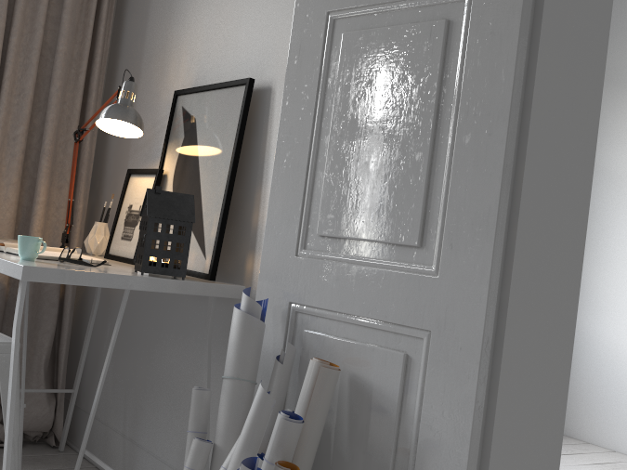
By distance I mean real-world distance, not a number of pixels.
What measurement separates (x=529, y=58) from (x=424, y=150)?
0.28 m

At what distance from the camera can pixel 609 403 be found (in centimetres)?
482

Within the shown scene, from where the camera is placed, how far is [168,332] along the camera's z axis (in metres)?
2.77

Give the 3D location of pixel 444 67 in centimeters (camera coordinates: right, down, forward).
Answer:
(28, -36, 176)

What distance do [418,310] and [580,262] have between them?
1.20 ft

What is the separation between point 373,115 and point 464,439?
73 centimetres

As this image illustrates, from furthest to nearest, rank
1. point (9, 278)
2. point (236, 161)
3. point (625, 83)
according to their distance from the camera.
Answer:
point (625, 83) → point (9, 278) → point (236, 161)

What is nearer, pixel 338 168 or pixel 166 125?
pixel 338 168

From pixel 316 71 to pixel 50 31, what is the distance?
5.58ft

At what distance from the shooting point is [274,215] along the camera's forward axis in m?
2.07

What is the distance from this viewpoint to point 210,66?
275 centimetres

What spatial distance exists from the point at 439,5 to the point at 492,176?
1.37 ft

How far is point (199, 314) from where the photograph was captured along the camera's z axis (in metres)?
2.62

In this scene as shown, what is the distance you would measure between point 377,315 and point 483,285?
0.89 feet

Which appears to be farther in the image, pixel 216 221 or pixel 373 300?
pixel 216 221

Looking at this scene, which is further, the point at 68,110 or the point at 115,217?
the point at 68,110

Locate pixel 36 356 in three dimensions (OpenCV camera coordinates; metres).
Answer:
(-1.08, 0.47, 3.18)

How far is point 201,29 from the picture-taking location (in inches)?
112

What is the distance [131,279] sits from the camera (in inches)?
84.2

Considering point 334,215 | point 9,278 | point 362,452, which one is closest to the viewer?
point 362,452

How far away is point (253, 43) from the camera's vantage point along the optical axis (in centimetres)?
255

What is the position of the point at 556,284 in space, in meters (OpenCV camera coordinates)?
(0.51, 0.10, 1.74)

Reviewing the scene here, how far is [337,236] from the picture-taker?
1.91 metres
